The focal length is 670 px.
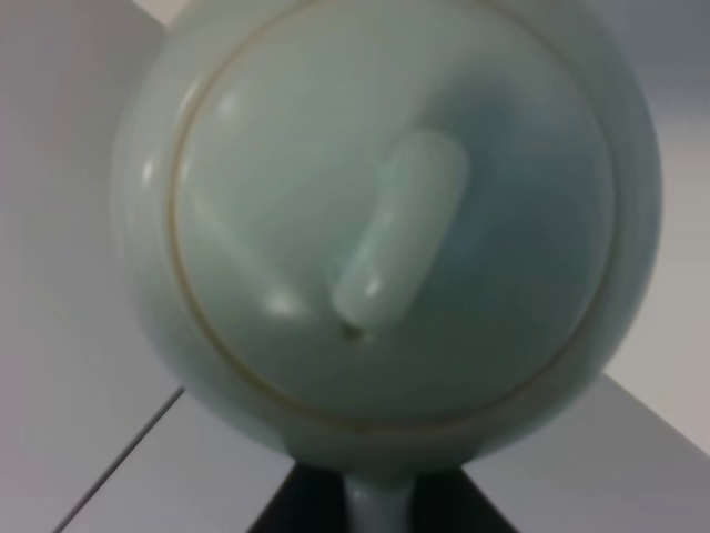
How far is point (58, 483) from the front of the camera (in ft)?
1.37

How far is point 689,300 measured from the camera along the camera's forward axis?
0.792ft

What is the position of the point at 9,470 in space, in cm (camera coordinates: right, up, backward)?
(-21.6, -12.2, -41.8)

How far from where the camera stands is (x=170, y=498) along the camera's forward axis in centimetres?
41.5

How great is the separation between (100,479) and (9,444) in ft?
0.20

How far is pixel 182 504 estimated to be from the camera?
414 mm

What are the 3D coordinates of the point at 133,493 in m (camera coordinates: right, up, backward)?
(-0.139, -0.136, -0.416)

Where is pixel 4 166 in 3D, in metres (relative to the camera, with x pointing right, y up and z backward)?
(-0.215, 0.064, -0.411)

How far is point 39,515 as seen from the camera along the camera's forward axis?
1.360 feet

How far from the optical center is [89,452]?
41.6 centimetres

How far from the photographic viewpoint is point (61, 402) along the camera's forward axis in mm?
414

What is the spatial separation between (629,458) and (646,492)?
0.02 meters

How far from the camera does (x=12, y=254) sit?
16.22 inches

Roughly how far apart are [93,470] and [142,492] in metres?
0.03

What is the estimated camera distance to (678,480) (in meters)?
0.35
